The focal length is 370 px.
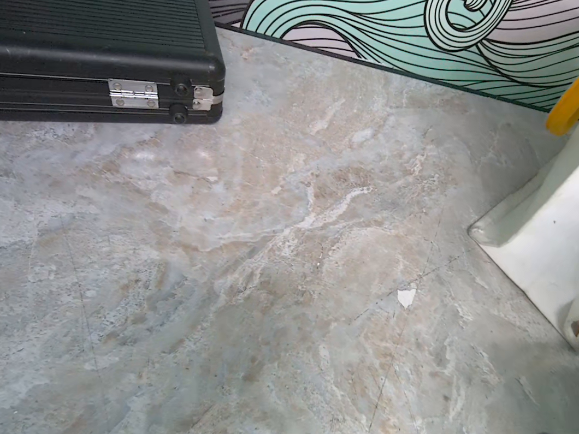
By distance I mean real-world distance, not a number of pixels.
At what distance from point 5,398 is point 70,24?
0.241 m

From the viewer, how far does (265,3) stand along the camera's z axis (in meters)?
0.467

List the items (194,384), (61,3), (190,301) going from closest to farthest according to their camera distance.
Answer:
(194,384), (190,301), (61,3)

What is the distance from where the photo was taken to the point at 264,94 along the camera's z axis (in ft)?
1.321

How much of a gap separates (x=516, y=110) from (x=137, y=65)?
491 mm

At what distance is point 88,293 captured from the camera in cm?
26.1

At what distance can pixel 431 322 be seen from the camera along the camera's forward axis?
0.288 m

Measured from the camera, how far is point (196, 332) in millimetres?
256

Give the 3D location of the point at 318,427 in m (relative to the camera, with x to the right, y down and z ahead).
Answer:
(0.020, 0.128, 0.232)

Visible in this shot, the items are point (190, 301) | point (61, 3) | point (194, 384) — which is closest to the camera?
point (194, 384)

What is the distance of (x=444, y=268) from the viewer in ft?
1.054

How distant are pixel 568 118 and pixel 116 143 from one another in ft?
1.290

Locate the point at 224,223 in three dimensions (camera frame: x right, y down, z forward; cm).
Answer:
(-4.9, 0.6, 30.7)

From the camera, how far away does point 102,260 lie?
27.4cm

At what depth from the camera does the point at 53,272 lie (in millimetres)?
266

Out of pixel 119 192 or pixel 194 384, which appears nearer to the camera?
pixel 194 384

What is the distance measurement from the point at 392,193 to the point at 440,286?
0.100 metres

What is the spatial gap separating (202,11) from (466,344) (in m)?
0.358

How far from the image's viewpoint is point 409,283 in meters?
0.306

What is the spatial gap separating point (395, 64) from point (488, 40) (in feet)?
0.439

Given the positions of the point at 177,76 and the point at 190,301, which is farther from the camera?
the point at 177,76

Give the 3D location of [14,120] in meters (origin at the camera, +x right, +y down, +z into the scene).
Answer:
(-0.205, -0.067, 0.325)
